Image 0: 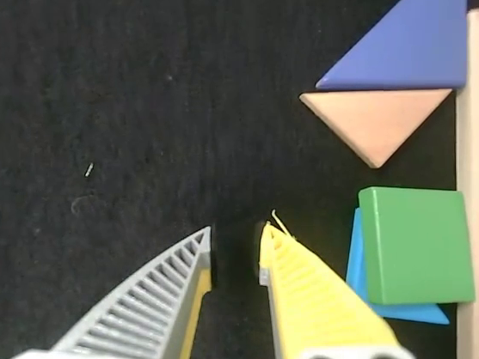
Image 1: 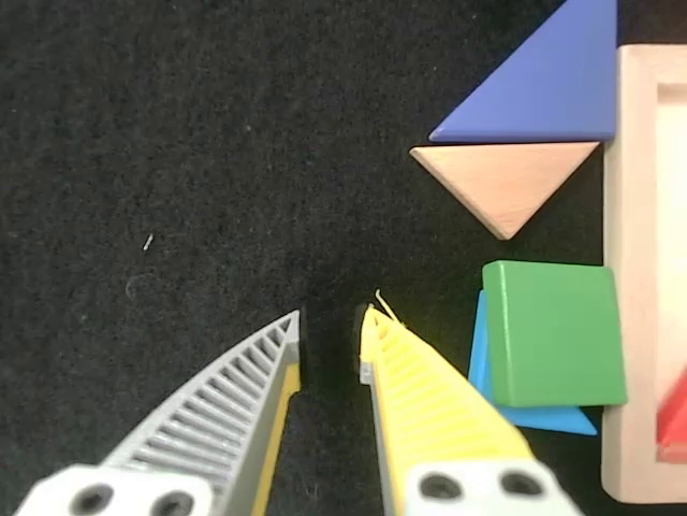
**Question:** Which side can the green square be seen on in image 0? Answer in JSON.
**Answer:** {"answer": "right"}

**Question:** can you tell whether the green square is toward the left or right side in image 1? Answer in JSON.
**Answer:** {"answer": "right"}

